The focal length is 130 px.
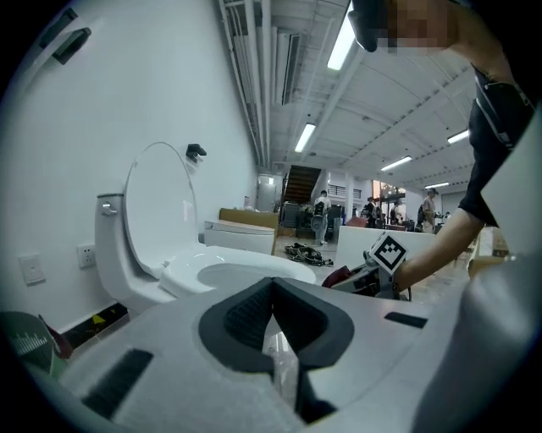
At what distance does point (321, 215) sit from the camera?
3.352 m

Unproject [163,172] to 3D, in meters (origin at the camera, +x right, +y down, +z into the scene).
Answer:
(-0.382, -0.153, 0.362)

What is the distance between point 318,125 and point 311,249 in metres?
2.603

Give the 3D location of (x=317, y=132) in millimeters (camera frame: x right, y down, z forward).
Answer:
(1091, -1967, 2628)

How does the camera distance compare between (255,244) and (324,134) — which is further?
(324,134)

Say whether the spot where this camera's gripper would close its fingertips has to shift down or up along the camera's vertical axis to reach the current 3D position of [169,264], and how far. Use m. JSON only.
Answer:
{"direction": "down", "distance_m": 0.076}

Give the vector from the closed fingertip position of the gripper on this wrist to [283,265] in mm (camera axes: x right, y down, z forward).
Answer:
(38, 139, 353)

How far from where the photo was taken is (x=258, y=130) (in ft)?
8.729

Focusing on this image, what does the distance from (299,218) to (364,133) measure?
3.190 metres

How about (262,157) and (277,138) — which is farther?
(262,157)

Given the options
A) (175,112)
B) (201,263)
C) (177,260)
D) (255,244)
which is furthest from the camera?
(255,244)

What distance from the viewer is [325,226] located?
11.061 feet

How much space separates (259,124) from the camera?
7.734ft

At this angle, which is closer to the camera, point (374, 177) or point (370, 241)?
point (370, 241)

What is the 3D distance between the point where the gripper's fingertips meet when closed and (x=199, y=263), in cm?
38.1

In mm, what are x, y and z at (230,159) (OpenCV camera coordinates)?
(-644, -897, 1909)

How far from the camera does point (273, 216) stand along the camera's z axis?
1.703 m

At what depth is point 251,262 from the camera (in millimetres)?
492

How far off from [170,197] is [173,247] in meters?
0.184

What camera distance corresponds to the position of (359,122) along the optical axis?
2146 millimetres

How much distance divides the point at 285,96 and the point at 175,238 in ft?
8.572

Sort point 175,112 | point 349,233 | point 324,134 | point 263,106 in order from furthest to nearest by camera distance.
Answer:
point 324,134 → point 263,106 → point 349,233 → point 175,112

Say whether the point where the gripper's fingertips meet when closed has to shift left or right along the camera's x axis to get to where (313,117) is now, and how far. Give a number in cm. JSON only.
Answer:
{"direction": "right", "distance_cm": 93.9}

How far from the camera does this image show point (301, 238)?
4140mm

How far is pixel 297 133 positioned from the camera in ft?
9.673

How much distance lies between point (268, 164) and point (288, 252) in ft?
10.723

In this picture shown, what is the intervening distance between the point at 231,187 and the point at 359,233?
2.069m
